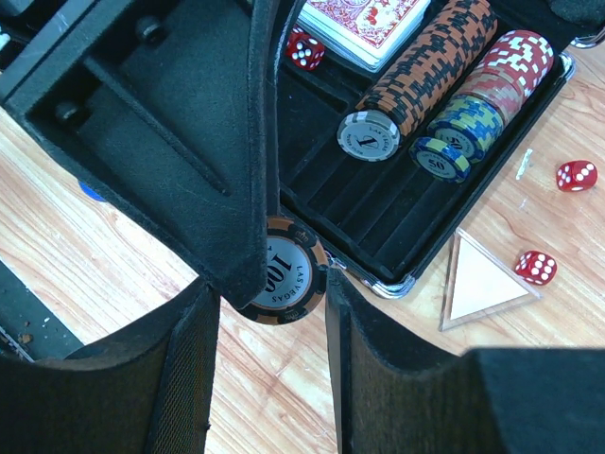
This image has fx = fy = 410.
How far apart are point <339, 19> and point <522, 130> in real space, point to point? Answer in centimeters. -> 14.3 centimeters.
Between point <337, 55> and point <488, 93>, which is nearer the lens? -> Point <488, 93>.
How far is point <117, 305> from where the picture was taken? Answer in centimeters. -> 27.0 centimeters.
